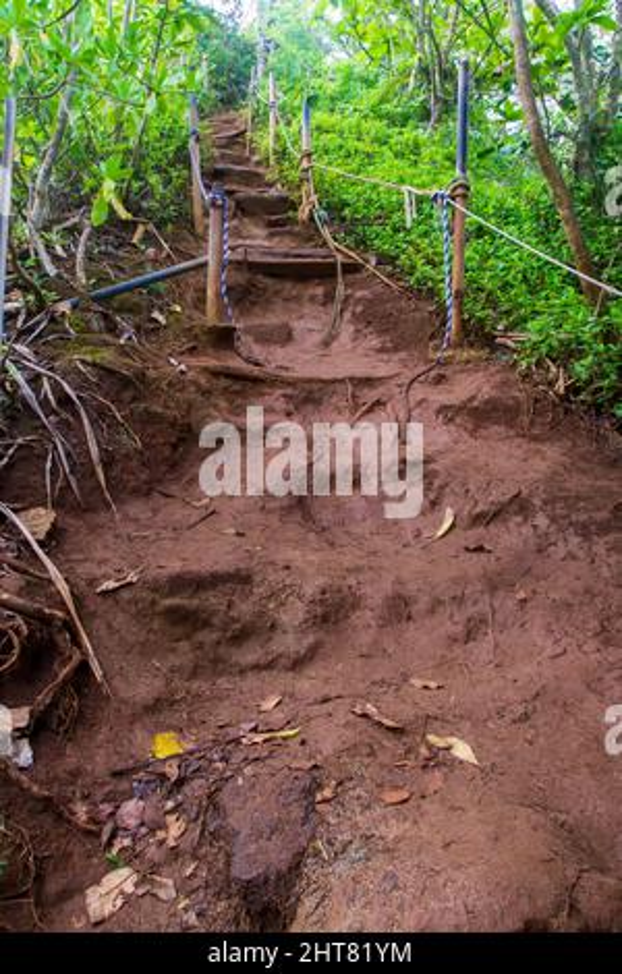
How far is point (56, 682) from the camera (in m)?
2.314
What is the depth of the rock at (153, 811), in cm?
206.8
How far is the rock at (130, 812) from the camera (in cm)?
206.9
